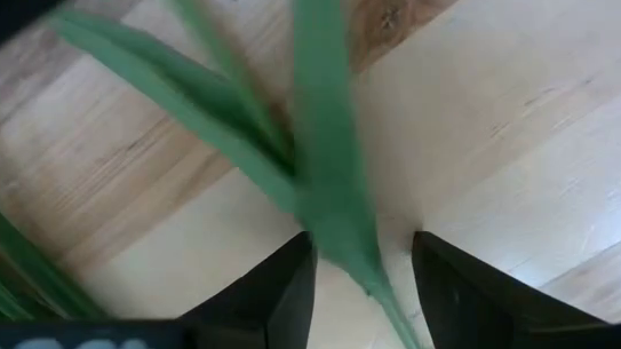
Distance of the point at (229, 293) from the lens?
Its depth is about 6.9 cm.
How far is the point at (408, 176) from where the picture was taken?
Close to 9.9 cm.
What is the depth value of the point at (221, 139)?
Looks like 9.6 cm.
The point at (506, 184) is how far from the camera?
About 9.8 cm.
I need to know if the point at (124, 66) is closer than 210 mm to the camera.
Yes.
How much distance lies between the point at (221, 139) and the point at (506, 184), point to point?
7.7 cm or so.
